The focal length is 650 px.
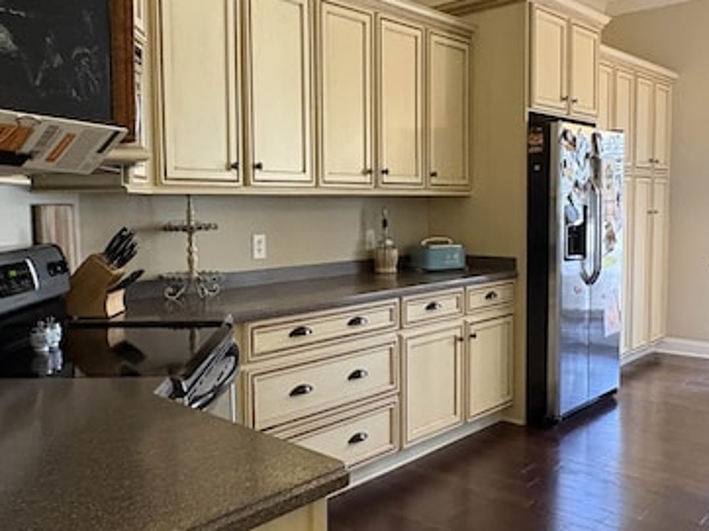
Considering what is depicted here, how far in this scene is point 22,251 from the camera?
189 centimetres

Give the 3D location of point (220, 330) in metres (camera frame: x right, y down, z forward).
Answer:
(-0.43, 0.21, 2.09)

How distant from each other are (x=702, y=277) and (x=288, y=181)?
3.97m

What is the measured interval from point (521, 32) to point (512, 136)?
578 mm

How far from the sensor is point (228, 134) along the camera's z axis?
106 inches

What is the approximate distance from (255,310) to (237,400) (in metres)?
0.34

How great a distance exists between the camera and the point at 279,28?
9.33 feet

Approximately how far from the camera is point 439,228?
4135 mm

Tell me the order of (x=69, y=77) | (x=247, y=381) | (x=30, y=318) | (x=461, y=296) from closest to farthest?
(x=69, y=77) < (x=30, y=318) < (x=247, y=381) < (x=461, y=296)

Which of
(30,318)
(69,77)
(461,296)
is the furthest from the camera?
(461,296)

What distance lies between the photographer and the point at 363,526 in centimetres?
263

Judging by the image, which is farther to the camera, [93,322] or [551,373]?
[551,373]

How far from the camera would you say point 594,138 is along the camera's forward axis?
386 centimetres

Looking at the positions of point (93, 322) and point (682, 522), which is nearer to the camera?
point (93, 322)

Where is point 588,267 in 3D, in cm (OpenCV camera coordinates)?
(140, 1, 385)

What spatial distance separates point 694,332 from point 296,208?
379 centimetres

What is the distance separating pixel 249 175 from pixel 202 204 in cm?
37

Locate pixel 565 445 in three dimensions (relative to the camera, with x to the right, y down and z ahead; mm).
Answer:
(1117, 954, 3440)

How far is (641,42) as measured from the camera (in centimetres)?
556

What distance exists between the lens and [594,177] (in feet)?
12.7

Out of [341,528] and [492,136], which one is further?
[492,136]

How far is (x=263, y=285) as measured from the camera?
3.19 metres

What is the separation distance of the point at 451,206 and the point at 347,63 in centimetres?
126
